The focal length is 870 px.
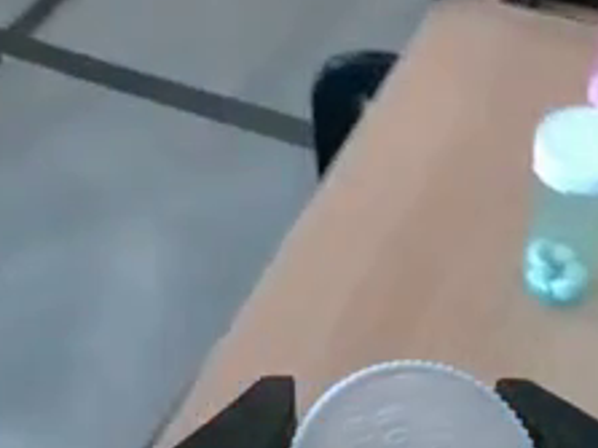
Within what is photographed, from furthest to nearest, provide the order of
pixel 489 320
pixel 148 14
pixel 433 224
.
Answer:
pixel 148 14 > pixel 433 224 > pixel 489 320

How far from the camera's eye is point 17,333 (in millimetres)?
1455

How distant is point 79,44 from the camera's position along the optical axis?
1925 mm

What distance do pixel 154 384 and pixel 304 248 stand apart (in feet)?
3.700

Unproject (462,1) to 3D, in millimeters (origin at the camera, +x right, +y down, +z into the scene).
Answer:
(69, -93, 366)

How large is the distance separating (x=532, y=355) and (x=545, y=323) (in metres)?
0.012

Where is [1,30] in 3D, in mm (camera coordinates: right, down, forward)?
(-662, -428, 1981)

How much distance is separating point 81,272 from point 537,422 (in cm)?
149.2

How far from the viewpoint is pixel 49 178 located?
1.676 meters

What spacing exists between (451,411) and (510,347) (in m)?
0.186

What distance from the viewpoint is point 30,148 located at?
1.731 metres

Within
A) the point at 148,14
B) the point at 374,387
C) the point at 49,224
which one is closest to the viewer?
the point at 374,387

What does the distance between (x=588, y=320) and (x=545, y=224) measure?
0.125ft

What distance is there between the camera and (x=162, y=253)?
153.3 centimetres

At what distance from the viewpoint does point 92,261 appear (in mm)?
1536

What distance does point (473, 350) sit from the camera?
26.1 cm

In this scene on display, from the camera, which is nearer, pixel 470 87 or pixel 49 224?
pixel 470 87

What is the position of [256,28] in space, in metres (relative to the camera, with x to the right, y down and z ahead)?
(-0.090, -0.419, 1.900)

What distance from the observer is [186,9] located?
196.6 centimetres

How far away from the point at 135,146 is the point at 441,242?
147.3 centimetres

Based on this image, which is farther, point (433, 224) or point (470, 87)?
point (470, 87)

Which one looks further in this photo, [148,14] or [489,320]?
[148,14]

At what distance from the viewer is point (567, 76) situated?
0.333m
